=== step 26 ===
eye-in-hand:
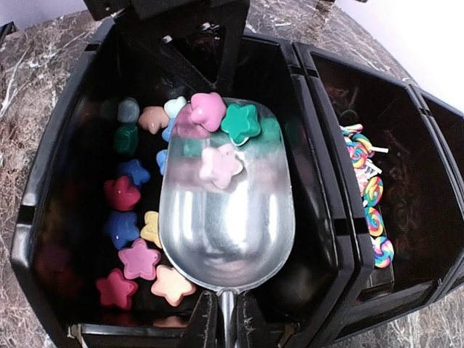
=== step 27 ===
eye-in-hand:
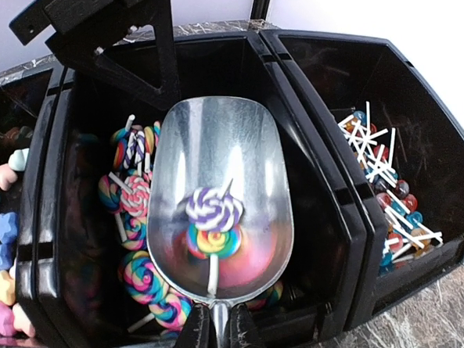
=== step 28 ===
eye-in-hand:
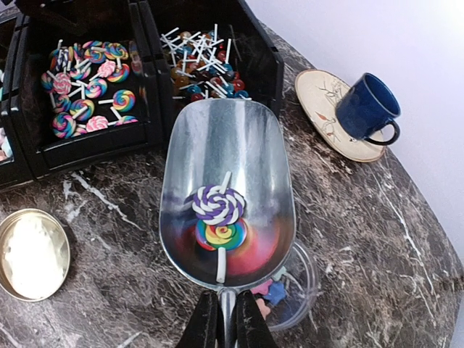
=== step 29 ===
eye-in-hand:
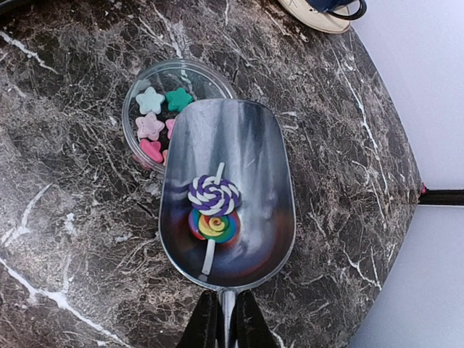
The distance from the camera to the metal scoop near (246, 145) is 128 mm.
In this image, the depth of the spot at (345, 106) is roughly 336 mm.
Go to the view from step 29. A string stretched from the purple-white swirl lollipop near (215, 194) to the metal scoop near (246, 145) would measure 31 mm.
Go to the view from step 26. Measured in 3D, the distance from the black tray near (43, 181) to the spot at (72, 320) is 61 mm.
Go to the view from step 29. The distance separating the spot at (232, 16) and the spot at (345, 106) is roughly 209 mm.
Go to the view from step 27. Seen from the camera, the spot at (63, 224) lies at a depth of 84 mm.
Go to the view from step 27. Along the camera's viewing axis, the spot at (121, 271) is 136 mm out.
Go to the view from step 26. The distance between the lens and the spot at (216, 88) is 154 mm.
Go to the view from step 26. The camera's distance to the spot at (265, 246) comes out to 103 mm.
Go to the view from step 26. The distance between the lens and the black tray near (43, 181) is 70 mm.
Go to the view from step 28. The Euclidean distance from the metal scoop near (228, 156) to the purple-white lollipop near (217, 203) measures 26 mm.
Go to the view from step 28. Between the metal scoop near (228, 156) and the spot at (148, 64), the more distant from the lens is the spot at (148, 64).
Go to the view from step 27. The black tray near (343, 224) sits 92 mm from the camera.
